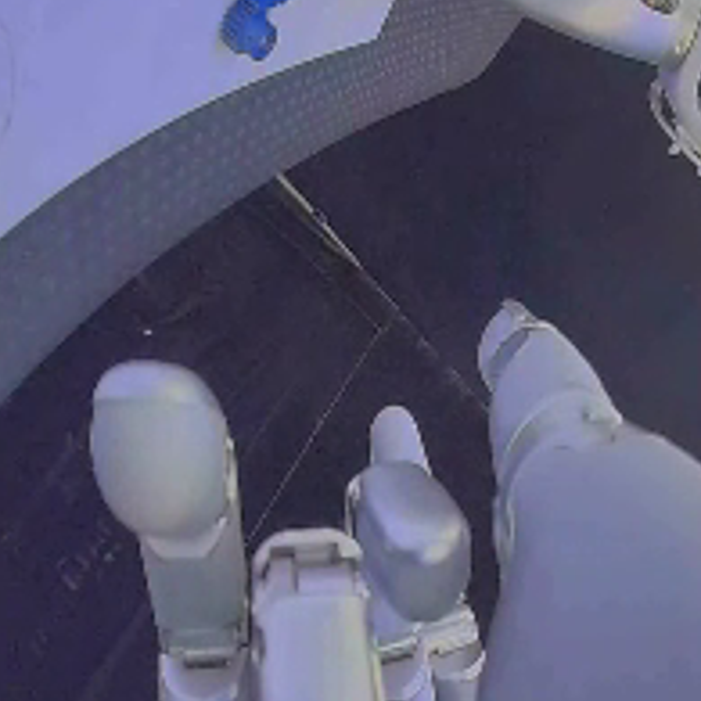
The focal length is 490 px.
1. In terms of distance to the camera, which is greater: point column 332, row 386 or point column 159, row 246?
Point column 332, row 386
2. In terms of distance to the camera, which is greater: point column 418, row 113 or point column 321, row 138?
Point column 418, row 113
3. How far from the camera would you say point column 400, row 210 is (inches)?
39.0 inches
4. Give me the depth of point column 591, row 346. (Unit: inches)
36.9 inches
